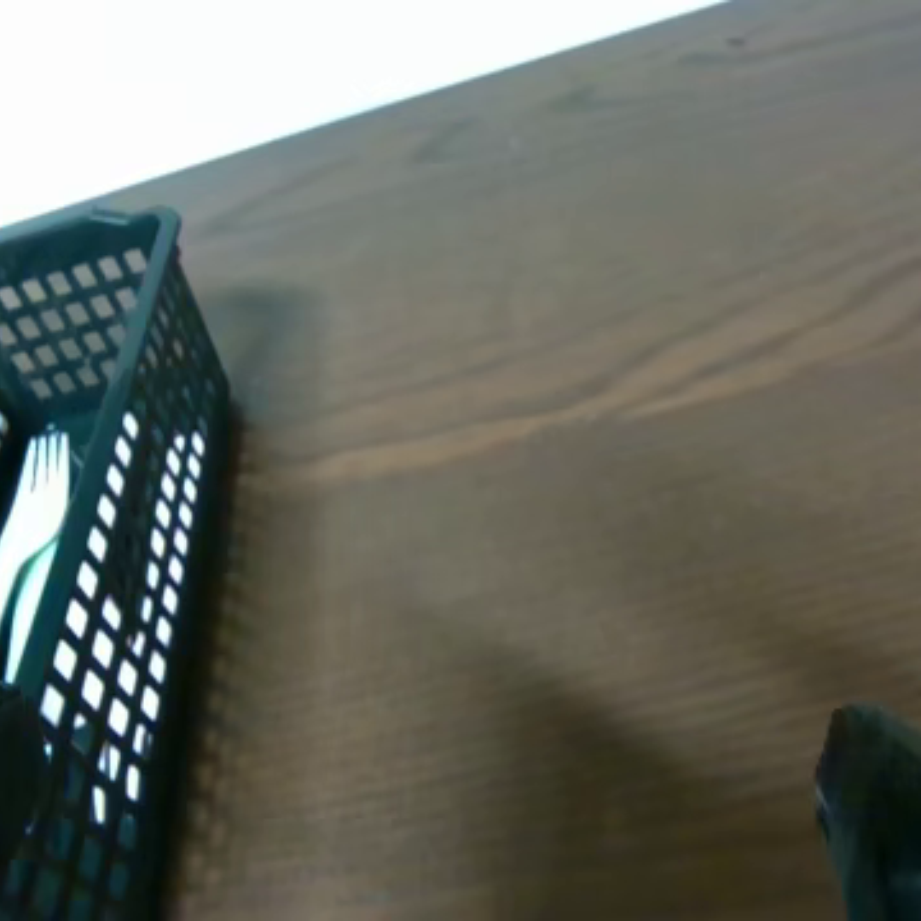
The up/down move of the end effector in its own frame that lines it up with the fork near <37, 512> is 87 millimetres down.
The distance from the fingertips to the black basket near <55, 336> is 325 millimetres.
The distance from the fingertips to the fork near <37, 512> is 284 millimetres.
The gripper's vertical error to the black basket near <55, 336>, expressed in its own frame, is 31 millimetres down.
